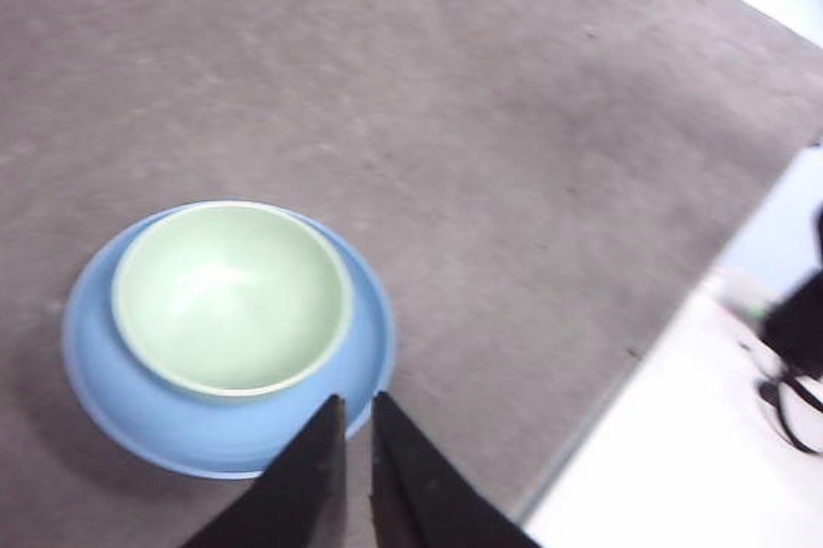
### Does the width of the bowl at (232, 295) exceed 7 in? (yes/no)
no

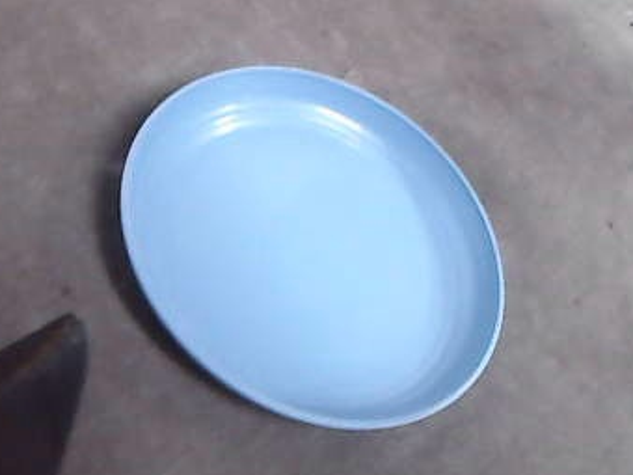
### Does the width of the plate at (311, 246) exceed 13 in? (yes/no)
no

